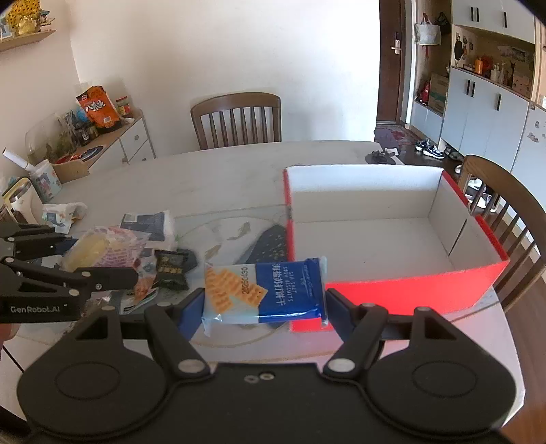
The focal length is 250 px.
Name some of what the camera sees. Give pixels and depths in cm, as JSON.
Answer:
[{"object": "pale marble table", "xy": [222, 170], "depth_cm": 60.1}, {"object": "small dark snack packet", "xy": [172, 268], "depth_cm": 35.0}, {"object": "white-and-navy tissue pack", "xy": [150, 225], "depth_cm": 38.5}, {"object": "blue cracker pack", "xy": [264, 290], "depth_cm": 13.6}, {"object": "open red box", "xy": [392, 239], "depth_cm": 38.9}, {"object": "cluttered side cabinet", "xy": [102, 136], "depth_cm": 97.3}]

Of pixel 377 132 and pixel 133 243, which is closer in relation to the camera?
pixel 133 243

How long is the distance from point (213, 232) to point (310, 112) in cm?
106.6

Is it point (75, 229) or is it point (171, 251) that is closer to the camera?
point (171, 251)

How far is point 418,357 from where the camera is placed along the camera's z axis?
0.05m

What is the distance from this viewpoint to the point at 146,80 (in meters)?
1.03

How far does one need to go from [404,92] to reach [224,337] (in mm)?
3278

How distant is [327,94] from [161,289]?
1237 mm

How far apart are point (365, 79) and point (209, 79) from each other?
80.7cm

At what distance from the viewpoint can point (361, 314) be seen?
0.10 meters

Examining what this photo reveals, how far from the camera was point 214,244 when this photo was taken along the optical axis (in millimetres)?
422

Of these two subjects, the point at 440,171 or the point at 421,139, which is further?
the point at 421,139

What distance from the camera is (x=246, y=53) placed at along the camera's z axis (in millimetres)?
998

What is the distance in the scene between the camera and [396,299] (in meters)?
0.24

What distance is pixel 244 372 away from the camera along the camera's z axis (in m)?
0.05

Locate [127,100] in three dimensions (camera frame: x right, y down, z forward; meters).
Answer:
(-0.738, -0.705, 1.065)

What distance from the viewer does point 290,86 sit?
3.715ft

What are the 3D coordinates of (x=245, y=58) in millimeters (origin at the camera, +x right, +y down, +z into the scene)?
(-102, -842, 1018)
